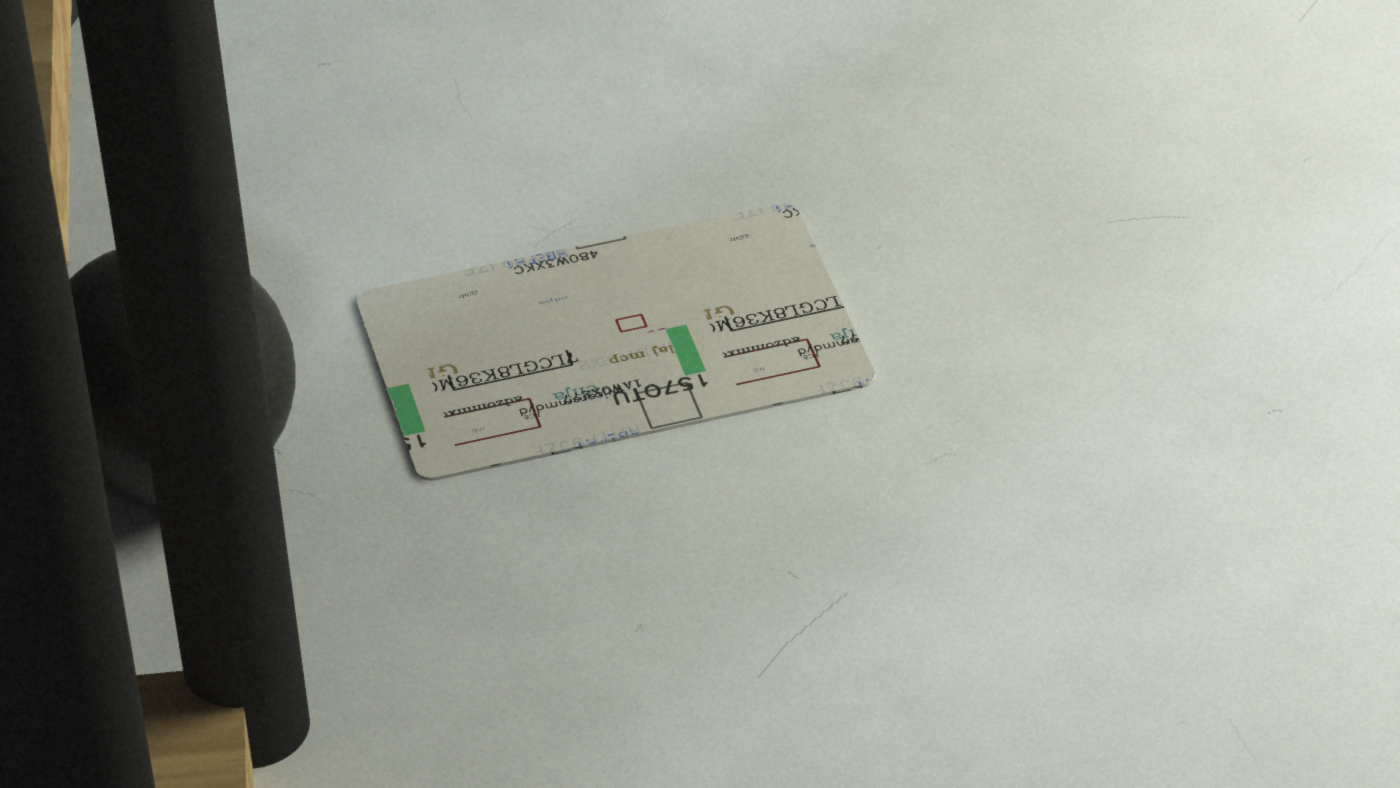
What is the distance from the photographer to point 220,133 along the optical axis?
2.179 feet

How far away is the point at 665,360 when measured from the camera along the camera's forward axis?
81.9 cm

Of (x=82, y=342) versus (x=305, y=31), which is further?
(x=305, y=31)

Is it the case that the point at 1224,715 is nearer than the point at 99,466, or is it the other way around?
the point at 99,466

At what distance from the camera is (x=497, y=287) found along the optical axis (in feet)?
2.743

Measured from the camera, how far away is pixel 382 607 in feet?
2.543

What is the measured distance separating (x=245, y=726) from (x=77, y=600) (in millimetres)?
351

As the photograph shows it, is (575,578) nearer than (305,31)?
Yes

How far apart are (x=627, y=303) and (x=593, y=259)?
0.014 m

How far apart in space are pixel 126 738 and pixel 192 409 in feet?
0.955

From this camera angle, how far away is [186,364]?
2.254 feet

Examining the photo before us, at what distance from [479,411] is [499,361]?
1.4 cm

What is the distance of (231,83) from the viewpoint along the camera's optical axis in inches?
34.90

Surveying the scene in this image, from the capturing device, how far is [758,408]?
2.655ft

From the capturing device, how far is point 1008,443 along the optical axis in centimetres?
80.1

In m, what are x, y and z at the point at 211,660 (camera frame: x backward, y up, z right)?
(-0.731, -0.044, -0.080)

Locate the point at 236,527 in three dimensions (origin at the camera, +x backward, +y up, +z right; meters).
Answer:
(-0.711, -0.021, -0.074)

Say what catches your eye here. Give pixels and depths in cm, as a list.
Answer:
- card (611, 341): 82.4 cm
